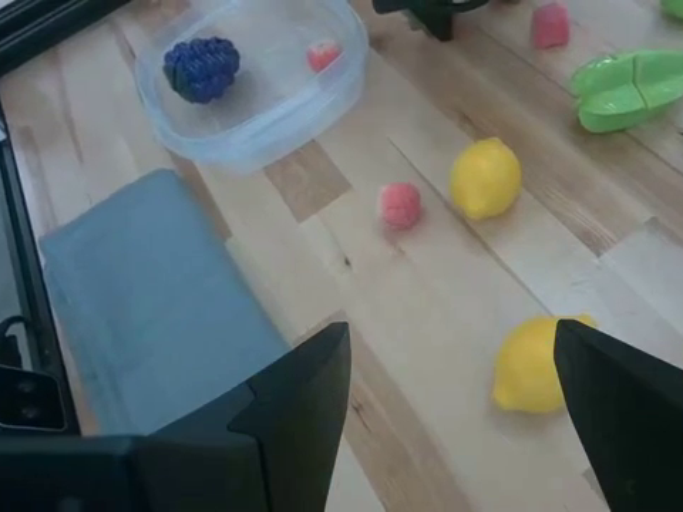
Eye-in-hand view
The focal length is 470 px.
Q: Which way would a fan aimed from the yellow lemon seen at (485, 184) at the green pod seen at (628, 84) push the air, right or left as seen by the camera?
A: right
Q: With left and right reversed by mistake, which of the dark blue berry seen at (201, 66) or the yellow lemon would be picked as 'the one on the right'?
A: the dark blue berry
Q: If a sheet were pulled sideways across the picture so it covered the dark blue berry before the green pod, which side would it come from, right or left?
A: left
